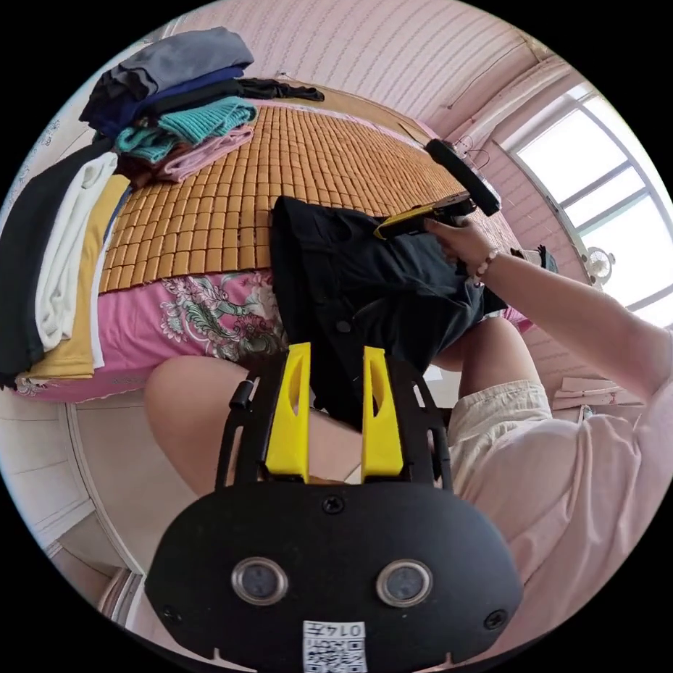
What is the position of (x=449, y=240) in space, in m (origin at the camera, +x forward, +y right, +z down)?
(0.264, 0.172, -0.149)

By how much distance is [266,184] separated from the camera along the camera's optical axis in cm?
33.0

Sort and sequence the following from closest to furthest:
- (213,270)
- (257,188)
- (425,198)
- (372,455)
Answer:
(372,455) → (213,270) → (257,188) → (425,198)

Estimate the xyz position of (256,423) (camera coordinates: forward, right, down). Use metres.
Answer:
(0.072, -0.031, 0.034)

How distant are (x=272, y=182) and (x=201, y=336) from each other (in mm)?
328

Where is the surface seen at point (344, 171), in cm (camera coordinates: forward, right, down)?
(43.8, 1.9, -43.7)

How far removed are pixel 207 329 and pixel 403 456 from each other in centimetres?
27.7

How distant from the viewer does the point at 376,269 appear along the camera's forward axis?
32.2 cm

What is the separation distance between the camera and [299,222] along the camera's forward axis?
28.8cm

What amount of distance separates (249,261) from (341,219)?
0.17 m

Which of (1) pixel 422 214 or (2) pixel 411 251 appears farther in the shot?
(2) pixel 411 251

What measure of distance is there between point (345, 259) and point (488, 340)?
379mm

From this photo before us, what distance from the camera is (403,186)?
53.0cm

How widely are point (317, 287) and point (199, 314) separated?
16.9 centimetres

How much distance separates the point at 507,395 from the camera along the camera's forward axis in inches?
11.16

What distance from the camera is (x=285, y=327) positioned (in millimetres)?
273

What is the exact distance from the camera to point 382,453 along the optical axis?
0.06m

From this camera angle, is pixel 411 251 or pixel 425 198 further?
pixel 425 198

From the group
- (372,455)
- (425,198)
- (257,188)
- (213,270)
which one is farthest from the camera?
(425,198)

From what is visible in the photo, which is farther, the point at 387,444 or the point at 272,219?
the point at 272,219

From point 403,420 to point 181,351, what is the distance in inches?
11.46

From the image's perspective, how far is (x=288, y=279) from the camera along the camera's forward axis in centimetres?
28.0

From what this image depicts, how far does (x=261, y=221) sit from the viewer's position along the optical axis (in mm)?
305
